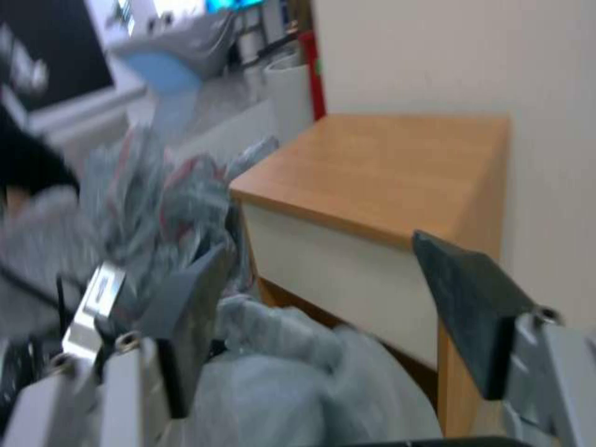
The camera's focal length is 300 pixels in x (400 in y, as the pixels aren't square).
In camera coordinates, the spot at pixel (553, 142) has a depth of 0.549 m.
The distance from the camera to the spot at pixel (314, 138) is 0.676 m.
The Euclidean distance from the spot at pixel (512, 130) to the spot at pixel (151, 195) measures 1.110 m.
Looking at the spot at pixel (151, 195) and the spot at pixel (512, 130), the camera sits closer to the spot at pixel (512, 130).
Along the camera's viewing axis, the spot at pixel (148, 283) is 0.935 m out.
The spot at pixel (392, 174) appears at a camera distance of 0.470 m.
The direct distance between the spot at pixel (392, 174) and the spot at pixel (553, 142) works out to 0.335 m.
